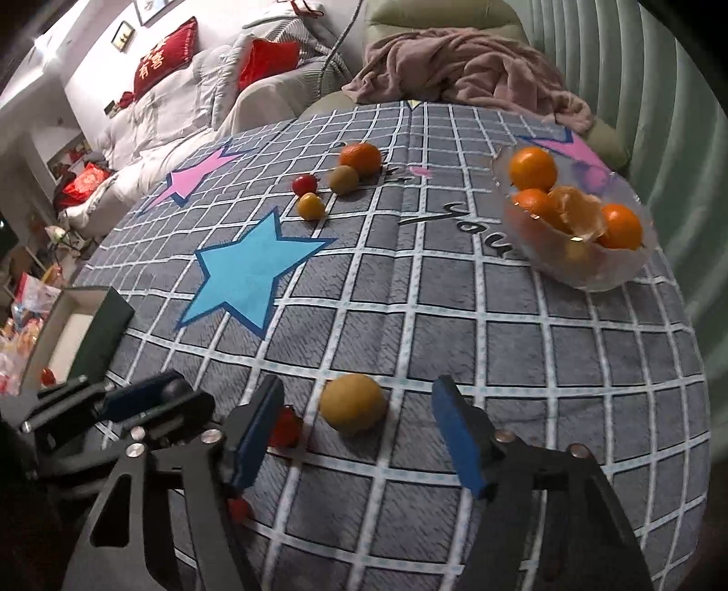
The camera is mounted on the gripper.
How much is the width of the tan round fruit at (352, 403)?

2.7 centimetres

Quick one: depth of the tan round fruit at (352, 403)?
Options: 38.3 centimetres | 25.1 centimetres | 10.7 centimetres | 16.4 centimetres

10.7 centimetres

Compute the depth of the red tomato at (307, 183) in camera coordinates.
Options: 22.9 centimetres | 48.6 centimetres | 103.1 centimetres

22.9 centimetres

